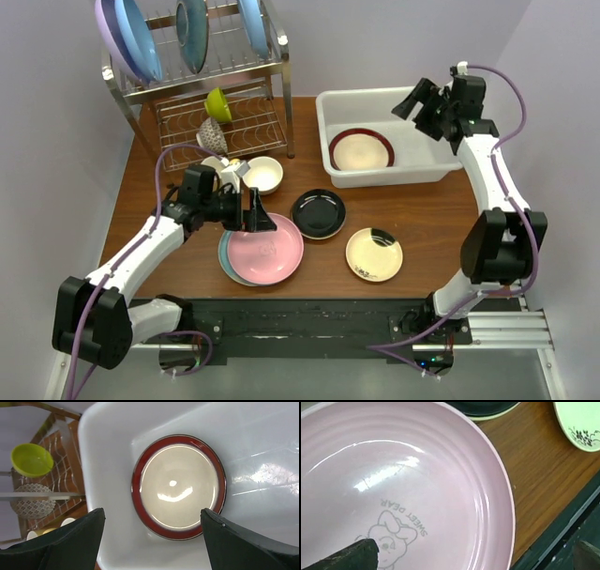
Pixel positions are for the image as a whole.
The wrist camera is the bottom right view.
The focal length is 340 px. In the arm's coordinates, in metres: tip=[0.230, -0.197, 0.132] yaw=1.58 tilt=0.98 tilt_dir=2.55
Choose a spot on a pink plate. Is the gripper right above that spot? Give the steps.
Pink plate: pixel (437, 497)
Going straight down, the gripper lands at: (382, 516)
Error right in the image ≈ 0.044 m
Error up in the image ≈ 0.011 m
Image right, in the arm's axes = (cos(yaw), sin(yaw)) = (cos(1.58), sin(1.58)) = (-0.009, 1.000)
Image up, in the arm's axes = (-sin(yaw), cos(yaw)) = (-1.000, -0.009)
Move = error right × image right + error up × image up = 0.044 × (-0.009, 1.000) + 0.011 × (-1.000, -0.009) = (-0.011, 0.044) m
Goal = tip + move = (0.230, -0.197) + (-0.011, 0.044) = (0.219, -0.153) m
Distance to move = √((-0.011)² + 0.044²) = 0.045 m
Lined up (within 0.02 m)? 0.045 ≥ 0.02, so no
